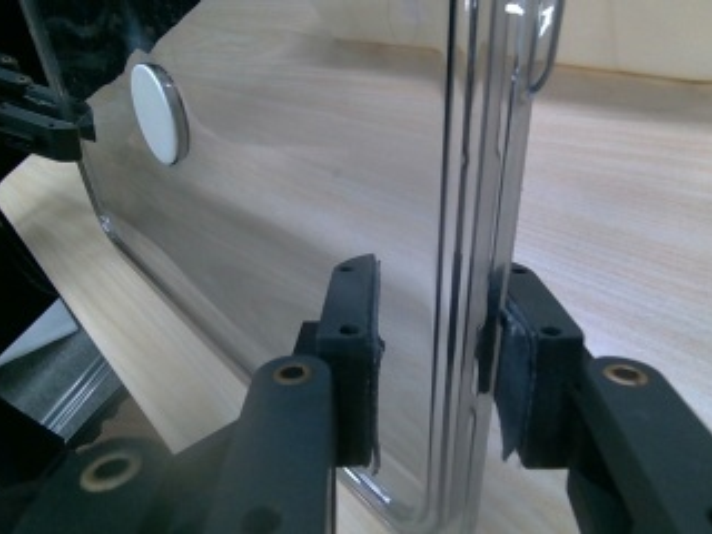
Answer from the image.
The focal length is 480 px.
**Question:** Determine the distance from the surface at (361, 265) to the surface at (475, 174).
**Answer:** 0.036 m

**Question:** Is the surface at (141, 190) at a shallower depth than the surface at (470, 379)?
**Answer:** no

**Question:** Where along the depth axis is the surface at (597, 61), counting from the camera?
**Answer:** 0.210 m

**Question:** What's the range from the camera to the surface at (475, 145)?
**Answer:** 0.070 m

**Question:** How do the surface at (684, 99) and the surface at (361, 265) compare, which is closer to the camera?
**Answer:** the surface at (361, 265)

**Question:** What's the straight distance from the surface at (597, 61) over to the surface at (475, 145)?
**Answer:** 0.183 m

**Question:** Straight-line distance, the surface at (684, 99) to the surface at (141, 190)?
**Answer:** 0.259 m

